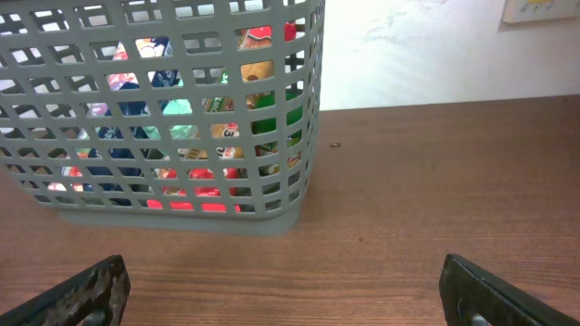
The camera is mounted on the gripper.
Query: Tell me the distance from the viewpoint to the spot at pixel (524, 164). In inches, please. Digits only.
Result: 16.0
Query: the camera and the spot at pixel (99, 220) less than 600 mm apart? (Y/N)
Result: Y
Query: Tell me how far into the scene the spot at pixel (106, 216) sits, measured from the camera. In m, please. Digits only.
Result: 0.364
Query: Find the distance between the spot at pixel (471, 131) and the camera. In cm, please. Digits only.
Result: 49.1
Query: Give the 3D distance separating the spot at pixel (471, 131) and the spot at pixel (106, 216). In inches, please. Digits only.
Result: 21.6
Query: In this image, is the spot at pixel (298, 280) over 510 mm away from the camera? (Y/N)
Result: N
